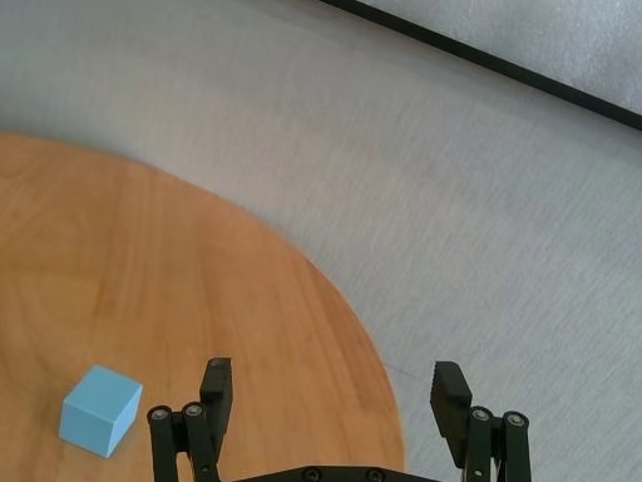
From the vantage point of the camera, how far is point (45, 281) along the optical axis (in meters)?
0.36

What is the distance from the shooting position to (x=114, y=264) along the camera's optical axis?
15.94 inches

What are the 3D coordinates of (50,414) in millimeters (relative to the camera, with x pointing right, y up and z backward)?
(-153, -98, -271)

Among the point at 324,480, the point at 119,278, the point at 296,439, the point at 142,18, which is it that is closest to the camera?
the point at 324,480

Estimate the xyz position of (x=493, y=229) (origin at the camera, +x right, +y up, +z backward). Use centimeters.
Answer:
(17.9, 1.2, -52.2)

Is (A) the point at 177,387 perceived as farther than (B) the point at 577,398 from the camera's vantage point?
No

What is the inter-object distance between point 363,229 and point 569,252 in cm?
21.3

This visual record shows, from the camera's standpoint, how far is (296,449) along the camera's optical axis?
1.024 feet

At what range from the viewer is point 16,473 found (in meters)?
0.24

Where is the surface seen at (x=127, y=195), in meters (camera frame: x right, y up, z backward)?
(-0.202, 0.048, -0.507)

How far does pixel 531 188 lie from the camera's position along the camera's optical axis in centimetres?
49.9

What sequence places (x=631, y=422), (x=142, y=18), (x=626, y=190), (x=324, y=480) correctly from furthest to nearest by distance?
(x=631, y=422) → (x=142, y=18) → (x=626, y=190) → (x=324, y=480)

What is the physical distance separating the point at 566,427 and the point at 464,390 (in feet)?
1.74

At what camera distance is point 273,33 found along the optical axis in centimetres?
49.9

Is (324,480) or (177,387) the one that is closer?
(324,480)

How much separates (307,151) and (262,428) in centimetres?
31.1

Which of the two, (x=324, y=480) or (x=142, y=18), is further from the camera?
(x=142, y=18)

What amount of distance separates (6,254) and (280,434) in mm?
249

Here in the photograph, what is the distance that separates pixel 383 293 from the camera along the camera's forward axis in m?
0.58

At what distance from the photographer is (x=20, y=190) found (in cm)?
44.5

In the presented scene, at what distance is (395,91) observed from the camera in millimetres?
493

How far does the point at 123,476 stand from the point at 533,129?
0.44 metres

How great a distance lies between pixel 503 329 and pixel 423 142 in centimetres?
23.0
